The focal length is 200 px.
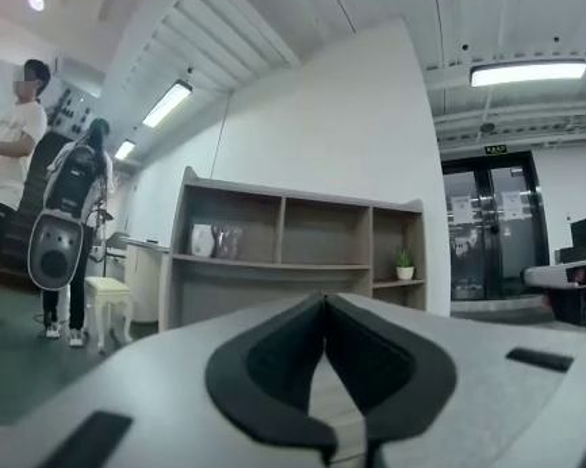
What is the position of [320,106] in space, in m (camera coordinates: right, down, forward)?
(0.178, -0.931, 1.298)

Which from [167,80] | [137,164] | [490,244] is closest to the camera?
[167,80]

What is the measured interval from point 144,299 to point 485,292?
4182mm

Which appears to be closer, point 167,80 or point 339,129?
point 339,129

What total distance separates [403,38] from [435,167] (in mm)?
1081

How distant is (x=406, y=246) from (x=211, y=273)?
2.562 feet

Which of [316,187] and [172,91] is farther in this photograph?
[172,91]

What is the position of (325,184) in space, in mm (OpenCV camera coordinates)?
(195, -299, 1203)

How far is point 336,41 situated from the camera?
1.283 meters

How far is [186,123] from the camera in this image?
2873 mm

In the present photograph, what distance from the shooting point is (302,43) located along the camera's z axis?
1392 mm

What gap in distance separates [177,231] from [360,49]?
1736mm

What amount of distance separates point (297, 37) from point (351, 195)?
1578 millimetres

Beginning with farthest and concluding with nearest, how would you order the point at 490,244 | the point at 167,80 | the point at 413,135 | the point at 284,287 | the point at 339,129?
the point at 490,244, the point at 167,80, the point at 339,129, the point at 413,135, the point at 284,287

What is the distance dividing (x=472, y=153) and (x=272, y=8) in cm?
361.3

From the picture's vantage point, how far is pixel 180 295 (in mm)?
670

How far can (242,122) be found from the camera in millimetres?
1857

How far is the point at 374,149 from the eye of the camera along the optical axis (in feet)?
3.370

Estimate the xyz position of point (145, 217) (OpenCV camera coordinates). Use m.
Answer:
(-2.568, -0.207, 3.257)

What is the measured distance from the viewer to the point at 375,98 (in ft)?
3.401

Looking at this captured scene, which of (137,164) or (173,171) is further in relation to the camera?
(137,164)

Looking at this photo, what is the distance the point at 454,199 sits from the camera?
2.696 m

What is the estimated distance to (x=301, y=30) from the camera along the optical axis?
125.0 cm
